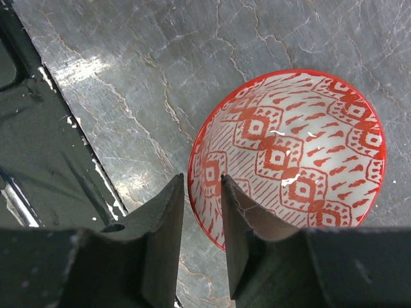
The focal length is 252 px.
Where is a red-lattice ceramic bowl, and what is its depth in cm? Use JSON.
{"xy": [295, 161], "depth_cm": 18.8}
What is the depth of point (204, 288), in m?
0.223
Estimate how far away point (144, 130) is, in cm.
18.2
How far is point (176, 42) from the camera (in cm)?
17.0
